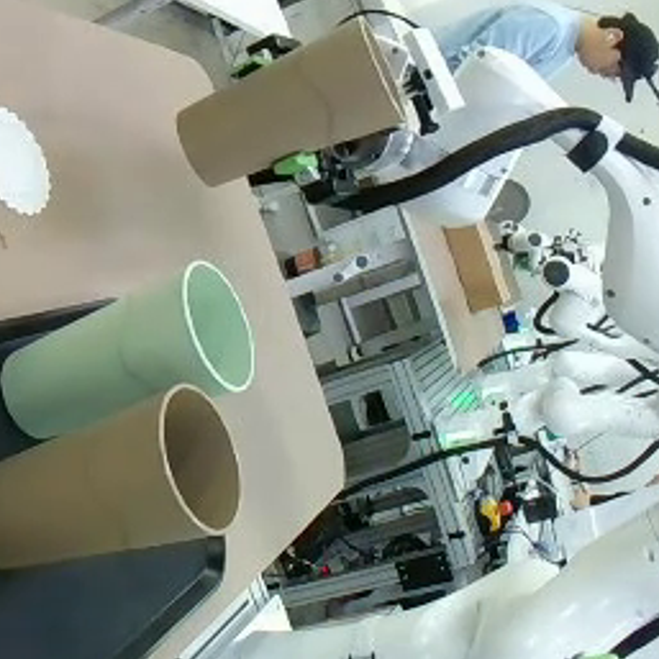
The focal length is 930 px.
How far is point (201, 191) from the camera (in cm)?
103.8
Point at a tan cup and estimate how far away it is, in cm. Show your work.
Position in the image: (147, 478)
Opposite edges: (75, 432), (125, 548)
Span in the image = sqrt((125 - 75)^2 + (548 - 432)^2) = 126 px
Actual span ≈ 7.1 cm
Distance from the camera = focal length * actual span / span in the image = 930 * 7.1 / 126 = 52.4 cm
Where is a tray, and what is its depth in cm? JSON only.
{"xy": [67, 629], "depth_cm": 62.1}
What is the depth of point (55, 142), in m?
0.78
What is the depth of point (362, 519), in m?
3.06
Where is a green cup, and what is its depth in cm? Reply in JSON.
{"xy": [175, 334], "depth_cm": 55.6}
